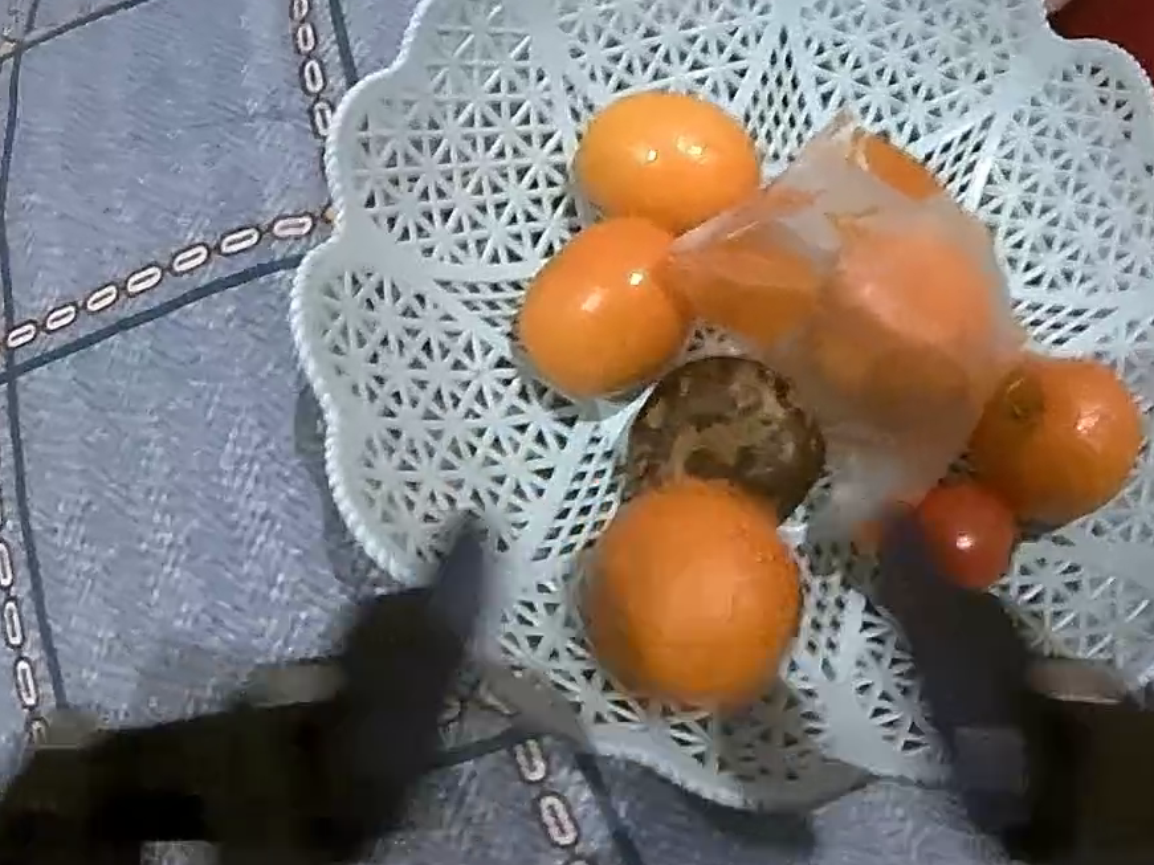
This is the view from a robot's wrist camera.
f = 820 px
Can I get the width of the large round orange seen at (694, 584)?
[1] 1.7 cm
[2] 3.7 cm
[2]
Nearer to camera: the light blue lattice basket seen at (739, 4), or the red tomato seen at (967, 525)?
[1] the light blue lattice basket
[2] the red tomato
[2]
Camera-to-large round orange seen at (694, 584) range?
[1] 1.4 cm
[2] 12.6 cm
[3] 2.9 cm
[4] 6.0 cm
[2]
Q: distance between the red tomato seen at (967, 525) and the light blue lattice basket seen at (739, 4)?
[1] 24.2 cm
[2] 15.1 cm
[3] 38.8 cm
[4] 62.1 cm
[2]
